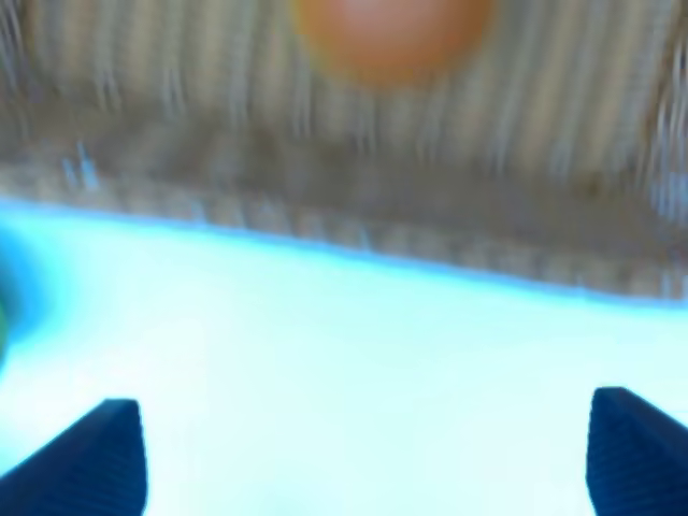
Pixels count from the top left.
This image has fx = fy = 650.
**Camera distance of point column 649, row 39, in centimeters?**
roughly 23.6 cm

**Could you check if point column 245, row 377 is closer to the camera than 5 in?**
nope

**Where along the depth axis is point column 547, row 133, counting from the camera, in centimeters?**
roughly 24.5 cm

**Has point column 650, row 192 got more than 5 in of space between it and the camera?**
yep

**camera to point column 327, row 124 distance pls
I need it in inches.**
roughly 9.7 in

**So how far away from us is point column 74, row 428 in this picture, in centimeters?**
roughly 10.3 cm

